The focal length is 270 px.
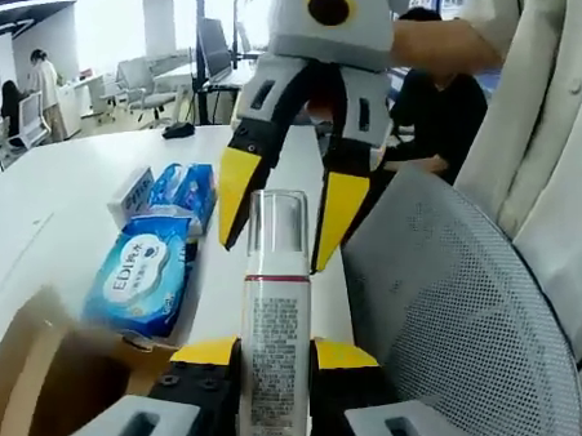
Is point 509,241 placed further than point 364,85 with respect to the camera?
Yes

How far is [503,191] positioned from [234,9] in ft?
5.97

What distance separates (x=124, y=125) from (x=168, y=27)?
1.86m

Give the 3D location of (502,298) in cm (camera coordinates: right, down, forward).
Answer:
(18.0, 6.8, 17.1)

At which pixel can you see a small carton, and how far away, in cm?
(134,187), 38.7 cm

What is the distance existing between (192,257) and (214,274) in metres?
0.04

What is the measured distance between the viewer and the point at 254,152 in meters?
0.13

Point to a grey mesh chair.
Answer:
(457, 342)

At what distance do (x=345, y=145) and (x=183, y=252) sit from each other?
0.24 metres

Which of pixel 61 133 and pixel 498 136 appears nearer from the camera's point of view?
pixel 498 136

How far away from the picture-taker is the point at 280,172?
55.2 centimetres

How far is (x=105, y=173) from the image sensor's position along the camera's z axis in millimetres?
541

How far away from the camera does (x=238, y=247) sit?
0.38 metres

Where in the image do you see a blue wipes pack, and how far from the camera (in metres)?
(141, 277), 0.269 metres

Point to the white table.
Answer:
(5, 226)

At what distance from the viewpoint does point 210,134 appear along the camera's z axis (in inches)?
28.18

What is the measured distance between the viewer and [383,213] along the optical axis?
1.086 feet

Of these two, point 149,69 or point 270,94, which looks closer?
point 270,94

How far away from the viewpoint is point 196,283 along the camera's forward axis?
32.4 centimetres

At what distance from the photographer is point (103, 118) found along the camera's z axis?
3311 millimetres

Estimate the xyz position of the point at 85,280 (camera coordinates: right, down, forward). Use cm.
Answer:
(-29.3, 9.2, 30.2)

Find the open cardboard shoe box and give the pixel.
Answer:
[44,394]

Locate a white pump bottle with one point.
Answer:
(274,323)
